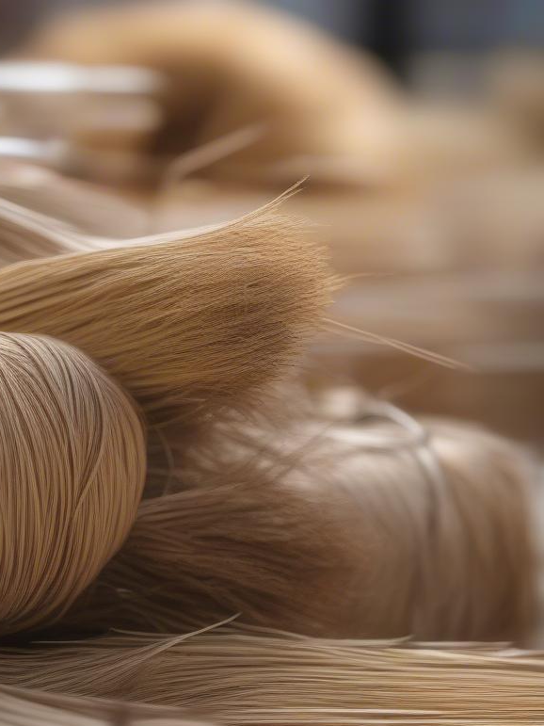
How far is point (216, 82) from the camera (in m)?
1.411
